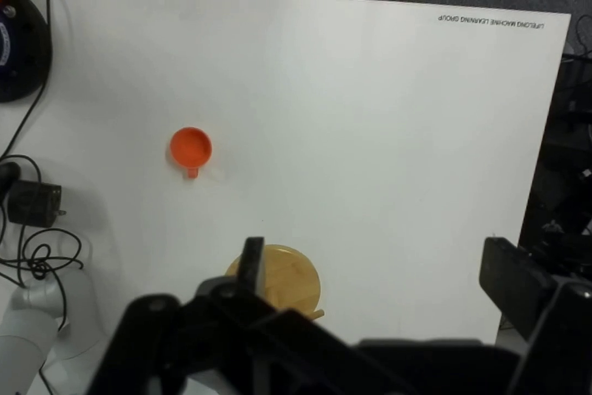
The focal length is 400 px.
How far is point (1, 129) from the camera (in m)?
0.593
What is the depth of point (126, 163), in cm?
60.8
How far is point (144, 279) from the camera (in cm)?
66.6
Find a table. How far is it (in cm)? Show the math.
Position in the image: (380, 137)
Edges: (30, 155), (532, 179)
Size in pixels = √((532 − 30)² + (179 − 155)²) = 503 px
Real size ≈ 77.9 cm
Distance = focal length × real size ÷ size in pixels = 400 × 77.9 ÷ 503 = 61.9 cm
